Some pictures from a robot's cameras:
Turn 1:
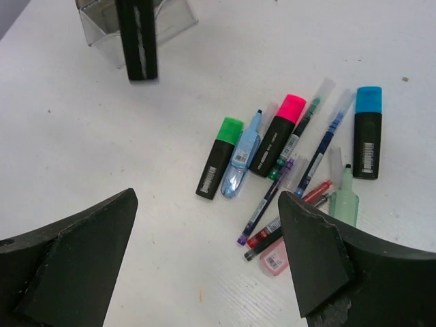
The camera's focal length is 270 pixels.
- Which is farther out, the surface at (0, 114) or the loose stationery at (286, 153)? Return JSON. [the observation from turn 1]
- {"result": "surface at (0, 114)"}
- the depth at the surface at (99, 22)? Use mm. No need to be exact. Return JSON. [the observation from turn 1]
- {"result_mm": 433}
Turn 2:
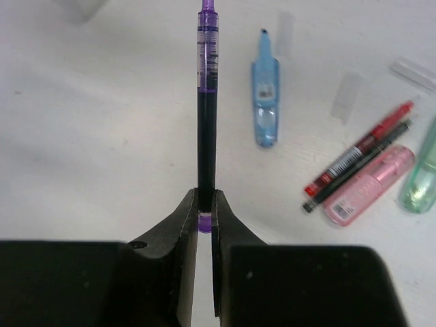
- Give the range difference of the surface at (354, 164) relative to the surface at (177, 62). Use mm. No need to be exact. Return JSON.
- {"result_mm": -67}
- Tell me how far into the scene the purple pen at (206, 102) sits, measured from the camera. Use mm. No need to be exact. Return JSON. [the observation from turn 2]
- {"result_mm": 127}
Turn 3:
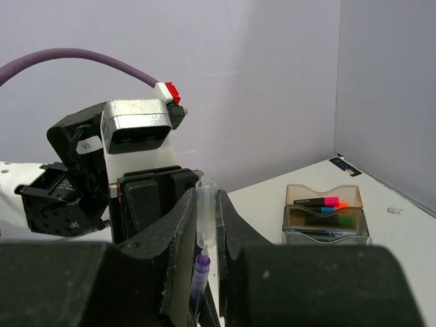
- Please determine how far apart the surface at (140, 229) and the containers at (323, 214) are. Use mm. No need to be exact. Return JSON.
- {"result_mm": 502}
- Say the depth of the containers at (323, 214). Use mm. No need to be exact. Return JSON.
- {"result_mm": 594}
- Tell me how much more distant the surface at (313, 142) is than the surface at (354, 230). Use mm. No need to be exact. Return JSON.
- {"result_mm": 271}
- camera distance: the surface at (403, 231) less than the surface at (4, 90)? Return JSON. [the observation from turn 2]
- {"result": true}
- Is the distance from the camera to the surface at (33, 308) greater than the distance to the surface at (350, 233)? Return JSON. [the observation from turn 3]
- {"result": false}
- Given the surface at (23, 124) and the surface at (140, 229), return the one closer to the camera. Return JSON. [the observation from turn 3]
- {"result": "surface at (140, 229)"}
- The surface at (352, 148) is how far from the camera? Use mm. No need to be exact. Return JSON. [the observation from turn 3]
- {"result_mm": 805}
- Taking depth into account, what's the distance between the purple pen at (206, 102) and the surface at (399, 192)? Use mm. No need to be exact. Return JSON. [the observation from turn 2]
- {"result_mm": 194}
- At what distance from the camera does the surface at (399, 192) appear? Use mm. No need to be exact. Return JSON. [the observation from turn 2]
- {"result_mm": 225}
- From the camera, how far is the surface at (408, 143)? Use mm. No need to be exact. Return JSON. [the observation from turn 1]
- {"result_mm": 285}
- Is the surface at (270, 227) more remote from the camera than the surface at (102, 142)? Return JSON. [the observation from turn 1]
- {"result": false}
